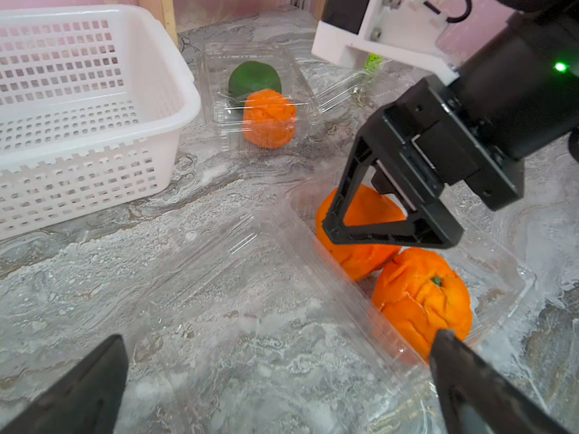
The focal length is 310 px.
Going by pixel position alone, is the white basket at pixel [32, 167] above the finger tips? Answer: Yes.
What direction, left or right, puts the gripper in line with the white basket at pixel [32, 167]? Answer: Left, no doubt.
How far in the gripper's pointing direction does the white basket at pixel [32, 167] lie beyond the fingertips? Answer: 13.3 cm.
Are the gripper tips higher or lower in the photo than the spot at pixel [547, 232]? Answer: In the photo, the gripper tips appear lower than the spot at pixel [547, 232].
